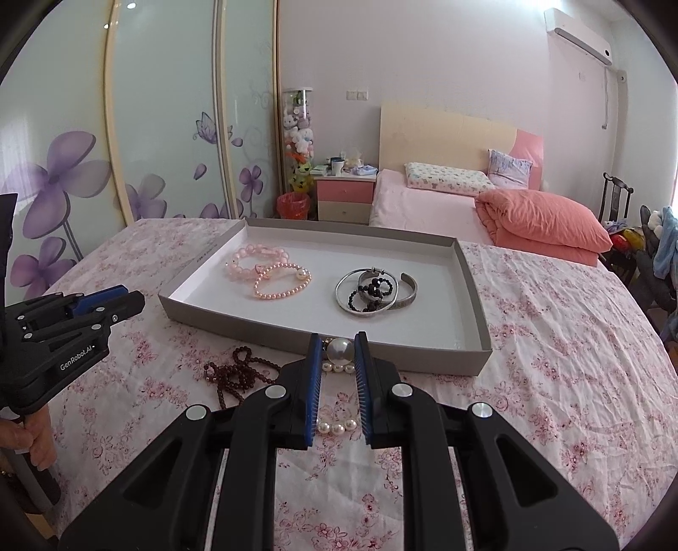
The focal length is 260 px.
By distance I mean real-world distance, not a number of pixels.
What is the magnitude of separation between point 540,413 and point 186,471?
0.244 meters

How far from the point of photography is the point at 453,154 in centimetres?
181.5

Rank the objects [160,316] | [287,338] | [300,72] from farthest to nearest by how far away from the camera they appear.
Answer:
1. [300,72]
2. [160,316]
3. [287,338]

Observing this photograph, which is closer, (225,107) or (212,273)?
(212,273)

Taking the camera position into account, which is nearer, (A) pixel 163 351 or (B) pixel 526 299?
(A) pixel 163 351

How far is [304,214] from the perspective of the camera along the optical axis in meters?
2.007

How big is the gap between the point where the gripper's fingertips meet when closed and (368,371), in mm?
41

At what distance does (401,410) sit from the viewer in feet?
0.232

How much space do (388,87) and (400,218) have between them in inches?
52.10

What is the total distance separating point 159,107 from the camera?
79.3 centimetres

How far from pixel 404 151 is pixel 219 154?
4.566 feet

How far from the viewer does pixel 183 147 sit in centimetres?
104.9

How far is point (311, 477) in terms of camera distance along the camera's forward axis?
0.433 ft

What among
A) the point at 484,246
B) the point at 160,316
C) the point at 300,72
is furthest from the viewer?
the point at 300,72

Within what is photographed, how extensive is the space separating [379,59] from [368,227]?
207.0 centimetres

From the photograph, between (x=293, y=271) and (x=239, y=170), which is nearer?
(x=293, y=271)

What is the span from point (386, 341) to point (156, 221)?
59.1cm

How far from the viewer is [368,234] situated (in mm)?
365

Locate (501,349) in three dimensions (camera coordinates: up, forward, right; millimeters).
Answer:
(-73, 216, 162)

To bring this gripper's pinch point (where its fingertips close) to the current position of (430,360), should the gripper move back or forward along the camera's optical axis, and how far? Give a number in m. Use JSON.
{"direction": "forward", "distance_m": 0.058}

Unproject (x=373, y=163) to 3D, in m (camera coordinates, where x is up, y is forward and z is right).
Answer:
(0.948, 2.069, 0.302)

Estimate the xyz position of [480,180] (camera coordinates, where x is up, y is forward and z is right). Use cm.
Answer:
(67.3, 158.2, 101.6)

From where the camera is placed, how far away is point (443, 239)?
34.2 centimetres

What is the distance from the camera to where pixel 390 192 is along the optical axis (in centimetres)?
155.4

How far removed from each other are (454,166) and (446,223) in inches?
39.41

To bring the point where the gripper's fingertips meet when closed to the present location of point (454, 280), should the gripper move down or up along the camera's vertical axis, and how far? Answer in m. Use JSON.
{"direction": "up", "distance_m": 0.030}

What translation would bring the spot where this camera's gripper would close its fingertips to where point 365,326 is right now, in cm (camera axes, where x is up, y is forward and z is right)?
(-1.3, 11.9, 2.5)
